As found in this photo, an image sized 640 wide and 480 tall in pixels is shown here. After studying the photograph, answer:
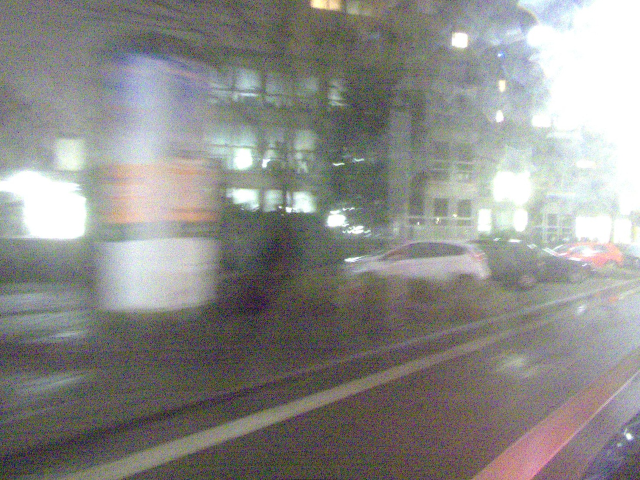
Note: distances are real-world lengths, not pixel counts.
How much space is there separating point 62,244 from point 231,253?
6.22 metres

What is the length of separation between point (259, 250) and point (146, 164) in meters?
7.34

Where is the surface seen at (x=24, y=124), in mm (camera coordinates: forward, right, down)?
(8053, -6112, -2297)

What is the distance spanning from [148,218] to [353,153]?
11388 mm

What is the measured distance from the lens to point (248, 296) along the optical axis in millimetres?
7853

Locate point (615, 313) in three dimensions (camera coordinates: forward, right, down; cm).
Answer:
(830, 604, 144)

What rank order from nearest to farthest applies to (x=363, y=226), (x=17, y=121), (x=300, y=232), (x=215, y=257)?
(x=17, y=121)
(x=215, y=257)
(x=300, y=232)
(x=363, y=226)

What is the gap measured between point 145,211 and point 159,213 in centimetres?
20

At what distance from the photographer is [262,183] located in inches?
921

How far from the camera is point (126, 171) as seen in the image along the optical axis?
568 centimetres

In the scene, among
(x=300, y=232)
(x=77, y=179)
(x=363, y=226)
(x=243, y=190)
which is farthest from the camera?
(x=243, y=190)

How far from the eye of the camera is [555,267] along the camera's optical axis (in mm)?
14413

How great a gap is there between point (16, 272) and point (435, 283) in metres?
11.8

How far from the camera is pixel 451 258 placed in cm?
1024

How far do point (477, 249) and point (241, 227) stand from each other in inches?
269

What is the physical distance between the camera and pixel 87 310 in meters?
7.01

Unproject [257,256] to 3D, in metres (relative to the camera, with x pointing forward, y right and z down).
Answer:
(12.81, -2.04, 0.51)

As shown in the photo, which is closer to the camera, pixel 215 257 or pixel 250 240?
pixel 215 257

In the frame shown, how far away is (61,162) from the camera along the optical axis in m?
9.20

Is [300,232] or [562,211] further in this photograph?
[562,211]

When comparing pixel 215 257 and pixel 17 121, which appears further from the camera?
pixel 215 257

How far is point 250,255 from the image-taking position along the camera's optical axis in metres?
12.5

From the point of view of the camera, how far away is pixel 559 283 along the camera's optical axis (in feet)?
45.8
